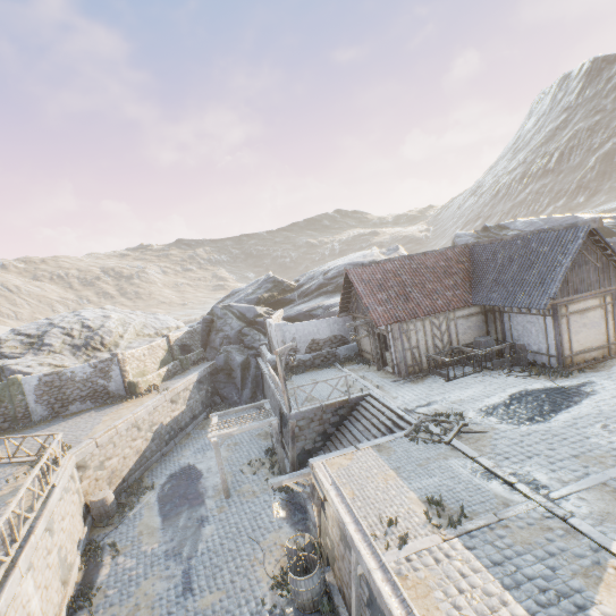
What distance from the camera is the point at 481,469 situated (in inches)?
396

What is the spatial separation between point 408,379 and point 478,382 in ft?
10.4

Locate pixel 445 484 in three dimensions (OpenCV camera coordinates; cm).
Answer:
(366, 476, 965)

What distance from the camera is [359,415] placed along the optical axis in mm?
16659

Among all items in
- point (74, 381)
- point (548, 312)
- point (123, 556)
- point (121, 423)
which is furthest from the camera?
point (74, 381)

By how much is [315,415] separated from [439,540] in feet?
30.8

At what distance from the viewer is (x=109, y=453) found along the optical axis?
18.3 meters

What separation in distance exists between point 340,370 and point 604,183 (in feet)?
290

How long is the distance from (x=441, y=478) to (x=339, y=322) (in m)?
14.6

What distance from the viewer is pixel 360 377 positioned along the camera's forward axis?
65.3 ft

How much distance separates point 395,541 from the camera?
315 inches

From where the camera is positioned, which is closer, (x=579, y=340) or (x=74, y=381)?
(x=579, y=340)

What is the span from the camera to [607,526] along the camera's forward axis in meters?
7.41

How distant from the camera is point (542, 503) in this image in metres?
8.28

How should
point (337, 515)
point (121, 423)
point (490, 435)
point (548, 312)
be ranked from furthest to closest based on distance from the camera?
point (121, 423), point (548, 312), point (490, 435), point (337, 515)

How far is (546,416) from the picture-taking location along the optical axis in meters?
12.2

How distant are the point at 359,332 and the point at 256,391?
1072cm

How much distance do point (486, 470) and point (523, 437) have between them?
7.13 feet

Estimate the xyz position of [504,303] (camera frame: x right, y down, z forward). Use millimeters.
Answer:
(8961, -149, 16814)

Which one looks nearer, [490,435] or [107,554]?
[490,435]

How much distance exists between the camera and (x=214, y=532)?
14225 millimetres

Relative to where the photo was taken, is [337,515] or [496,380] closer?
[337,515]

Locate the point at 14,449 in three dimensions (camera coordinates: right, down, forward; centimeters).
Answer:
(-1534, 745, 1842)
